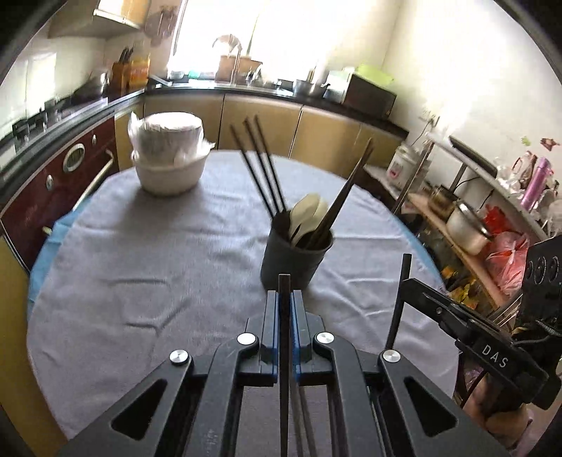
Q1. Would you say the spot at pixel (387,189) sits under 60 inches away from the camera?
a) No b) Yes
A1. b) Yes

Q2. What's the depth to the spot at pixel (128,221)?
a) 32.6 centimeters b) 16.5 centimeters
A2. a) 32.6 centimeters

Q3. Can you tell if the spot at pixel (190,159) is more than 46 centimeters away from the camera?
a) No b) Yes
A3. a) No

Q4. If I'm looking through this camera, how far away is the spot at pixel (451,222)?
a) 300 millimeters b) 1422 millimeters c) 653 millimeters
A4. c) 653 millimeters

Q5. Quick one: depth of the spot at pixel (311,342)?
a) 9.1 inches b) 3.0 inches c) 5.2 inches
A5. b) 3.0 inches

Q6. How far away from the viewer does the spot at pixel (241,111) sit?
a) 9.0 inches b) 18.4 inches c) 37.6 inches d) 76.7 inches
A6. c) 37.6 inches

